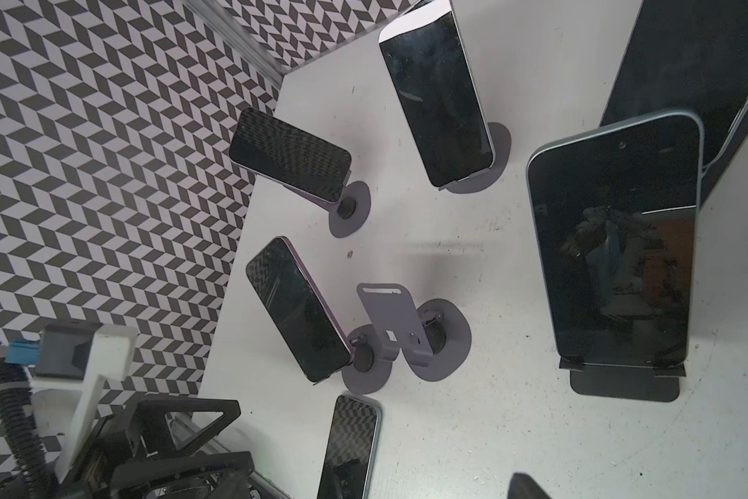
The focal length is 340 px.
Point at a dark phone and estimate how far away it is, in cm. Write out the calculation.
Location: (276, 274)
Opposite edges: (262, 249), (334, 372)
Size in pixels = √((334 − 262)² + (372 − 249)²) = 143 px
Physical size ≈ 14.7 cm
Depth = focal length × physical size ÷ size in pixels = 340 × 14.7 ÷ 143 = 35.0 cm
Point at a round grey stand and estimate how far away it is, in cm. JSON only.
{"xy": [347, 217], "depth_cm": 49.6}
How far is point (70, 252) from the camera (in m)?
0.535
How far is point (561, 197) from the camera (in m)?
0.184
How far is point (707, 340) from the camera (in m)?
0.243
